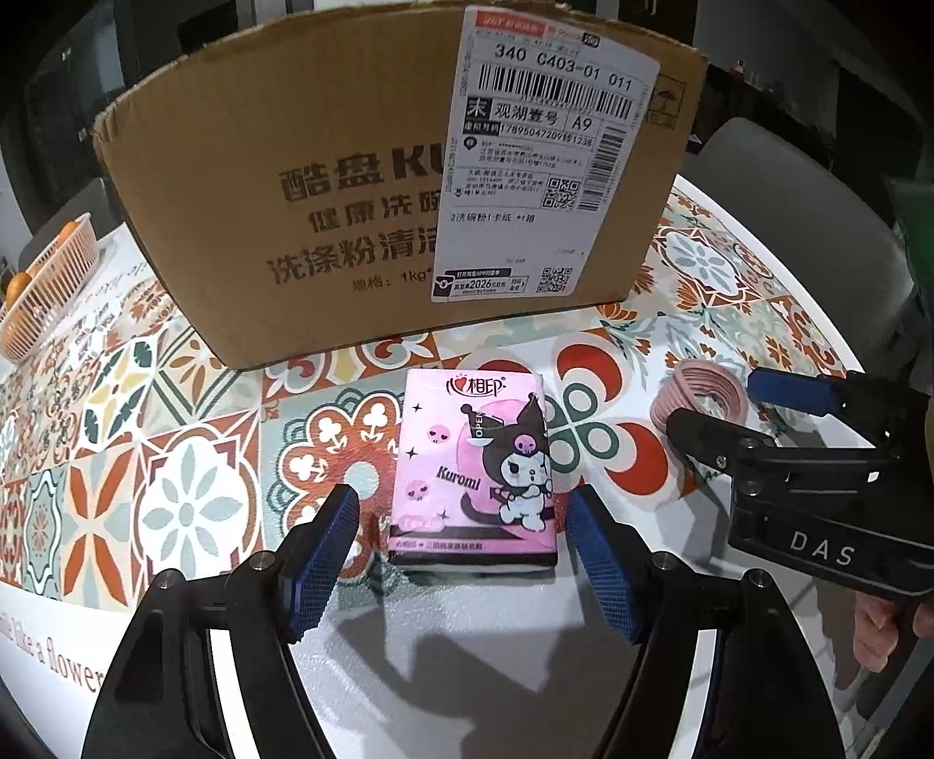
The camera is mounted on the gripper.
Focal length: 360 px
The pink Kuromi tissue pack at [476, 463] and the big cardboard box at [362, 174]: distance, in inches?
They're about 4.0 in apart.
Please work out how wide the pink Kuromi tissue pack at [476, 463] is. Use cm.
It measures about 4.9 cm.
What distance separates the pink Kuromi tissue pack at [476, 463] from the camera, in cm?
I'd estimate 10.9 cm.
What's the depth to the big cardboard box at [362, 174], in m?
Maybe 0.098 m.
